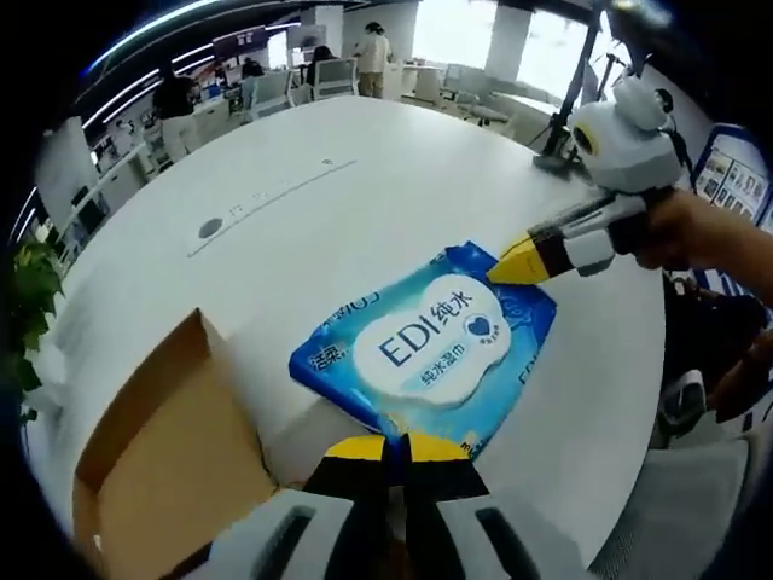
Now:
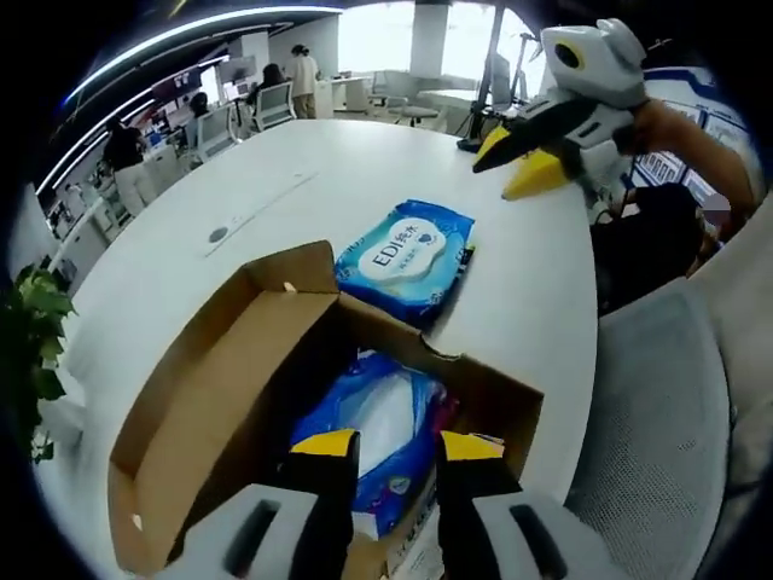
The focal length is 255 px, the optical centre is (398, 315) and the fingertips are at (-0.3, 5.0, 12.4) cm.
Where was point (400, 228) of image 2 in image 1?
[443, 292]
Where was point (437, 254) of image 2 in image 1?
[492, 365]
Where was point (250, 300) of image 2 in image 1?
[204, 357]
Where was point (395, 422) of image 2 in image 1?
out of view
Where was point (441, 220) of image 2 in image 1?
[509, 294]
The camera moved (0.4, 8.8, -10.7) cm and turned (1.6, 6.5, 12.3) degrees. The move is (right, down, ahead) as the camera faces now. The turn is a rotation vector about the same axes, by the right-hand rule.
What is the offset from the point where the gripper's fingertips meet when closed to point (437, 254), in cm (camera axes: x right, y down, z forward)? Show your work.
Same point in image 1: (492, 365)
Lens distortion: small
Corrected for the turn = (492, 365) rotated by (-1.6, -6.5, -12.3) degrees = (470, 353)
Shift in y = 353 − 254 = 99 px
Pixels from centre = 353 − 315 = 38 px
Depth = (focal length × move down − pixels from centre × move ahead) ÷ shift = (255 × 8.8 − 38 × (-10.7)) ÷ 99 = (2244 − (-406.6)) ÷ 99 = 2650.6 ÷ 99 = 26.8 cm
Right of the camera ≈ 4.3 cm
Down from the camera ≈ -6.6 cm
Offset = (right, down, depth) − fingertips = (4.3, -6.6, 26.8) − (-0.3, 5.0, 12.4) = (4.6, -11.6, 14.4) cm
Would closing now pinch that exact spot? no
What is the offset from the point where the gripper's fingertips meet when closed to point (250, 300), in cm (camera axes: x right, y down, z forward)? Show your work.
Same point in image 1: (204, 357)
Lens distortion: too large to triangulate
Depth by eye ≈ 25.3 cm
Right of the camera ≈ -16.7 cm
Down from the camera ≈ -1.7 cm
Offset = (right, down, depth) − fingertips = (-16.7, -1.7, 25.3) − (-0.3, 5.0, 12.4) = (-16.4, -6.7, 12.9) cm
Would closing now pinch that exact spot? no
